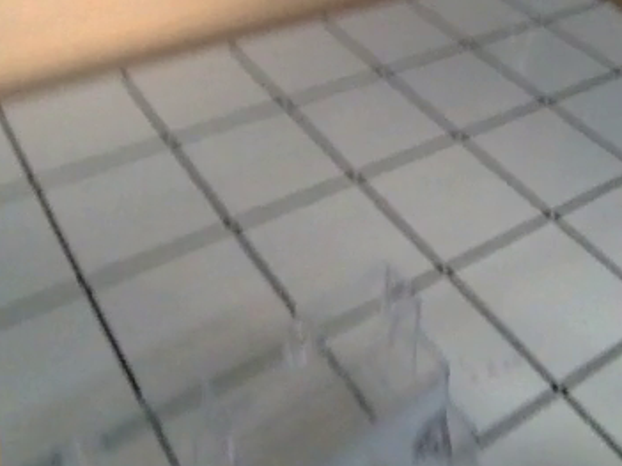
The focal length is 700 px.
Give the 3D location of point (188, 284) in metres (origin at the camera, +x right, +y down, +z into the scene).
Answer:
(-0.074, 0.030, 0.430)

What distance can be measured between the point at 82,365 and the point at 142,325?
0.039 meters

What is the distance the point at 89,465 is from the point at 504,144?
368mm

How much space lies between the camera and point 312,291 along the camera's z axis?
1.416 ft

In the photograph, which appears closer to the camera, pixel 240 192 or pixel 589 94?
pixel 240 192

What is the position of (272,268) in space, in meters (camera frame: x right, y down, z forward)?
(-0.024, 0.022, 0.442)

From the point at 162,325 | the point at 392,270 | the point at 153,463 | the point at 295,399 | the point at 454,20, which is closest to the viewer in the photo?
the point at 153,463

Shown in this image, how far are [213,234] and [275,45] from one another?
237mm

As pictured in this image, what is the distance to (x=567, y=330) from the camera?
42.2 centimetres

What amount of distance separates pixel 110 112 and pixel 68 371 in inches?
9.00

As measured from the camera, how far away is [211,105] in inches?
21.74

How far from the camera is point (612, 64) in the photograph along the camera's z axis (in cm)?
63.1

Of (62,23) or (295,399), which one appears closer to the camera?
(295,399)

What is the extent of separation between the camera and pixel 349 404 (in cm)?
37.9

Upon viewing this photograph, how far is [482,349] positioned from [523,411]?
42 mm

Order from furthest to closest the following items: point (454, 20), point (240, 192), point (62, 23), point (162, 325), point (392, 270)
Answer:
point (454, 20), point (62, 23), point (240, 192), point (392, 270), point (162, 325)

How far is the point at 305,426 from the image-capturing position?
36.9cm

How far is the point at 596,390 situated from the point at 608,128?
257 mm

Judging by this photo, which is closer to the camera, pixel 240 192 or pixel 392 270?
pixel 392 270

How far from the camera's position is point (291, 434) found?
1.201 ft

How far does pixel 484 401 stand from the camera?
15.20 inches

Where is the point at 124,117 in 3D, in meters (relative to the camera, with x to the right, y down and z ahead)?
(-0.142, -0.089, 0.535)

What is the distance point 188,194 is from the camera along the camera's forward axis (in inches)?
19.01
